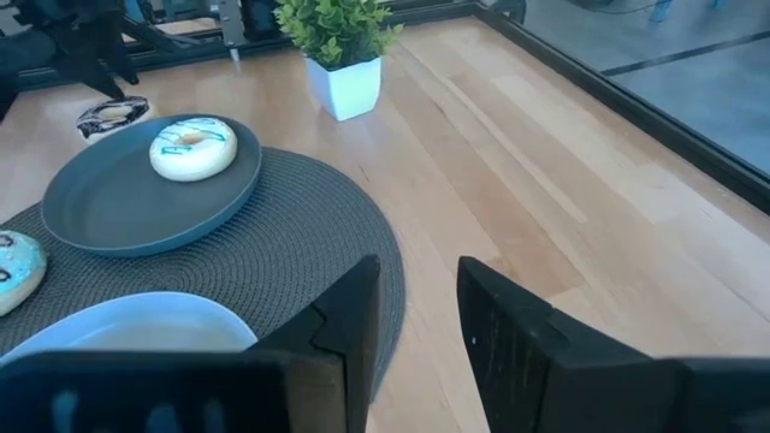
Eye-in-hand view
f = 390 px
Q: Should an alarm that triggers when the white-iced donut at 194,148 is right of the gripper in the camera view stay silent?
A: Yes.
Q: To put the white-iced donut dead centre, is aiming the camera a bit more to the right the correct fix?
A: No.
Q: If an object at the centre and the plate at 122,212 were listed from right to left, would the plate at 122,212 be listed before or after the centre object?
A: After.
